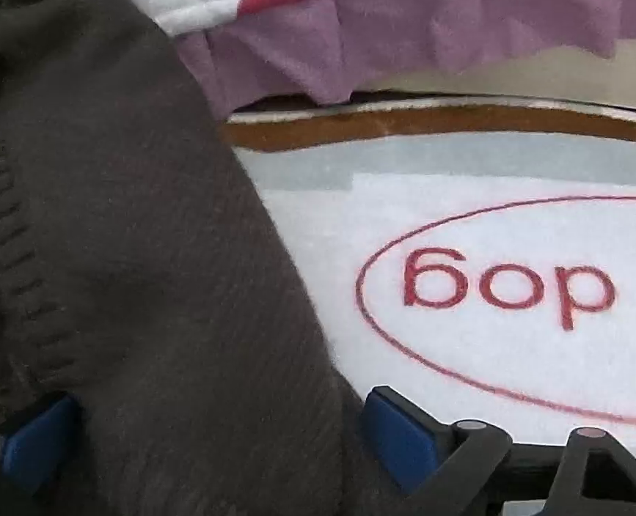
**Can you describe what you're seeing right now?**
Dark brown cloth lies between my blue-padded gripper jaws, next to a white surface with red upside-down lettering inside a red oval and purple ruffled fabric behind it.

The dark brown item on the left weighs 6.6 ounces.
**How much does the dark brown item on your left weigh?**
It weighs 6.6 ounces.

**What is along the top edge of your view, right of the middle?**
Purple ruffled fabric

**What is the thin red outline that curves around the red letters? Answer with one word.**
Oval

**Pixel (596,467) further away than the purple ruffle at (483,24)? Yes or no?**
No

